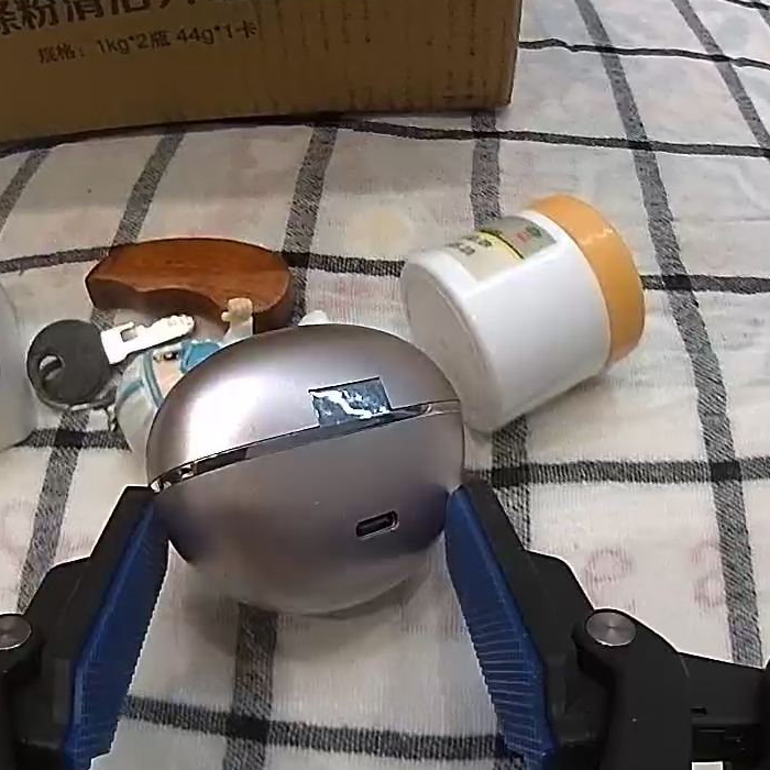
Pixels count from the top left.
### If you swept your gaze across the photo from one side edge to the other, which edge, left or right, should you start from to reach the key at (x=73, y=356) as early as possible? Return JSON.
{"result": "left"}

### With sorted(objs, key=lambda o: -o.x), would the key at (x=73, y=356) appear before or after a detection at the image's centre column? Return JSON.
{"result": "after"}

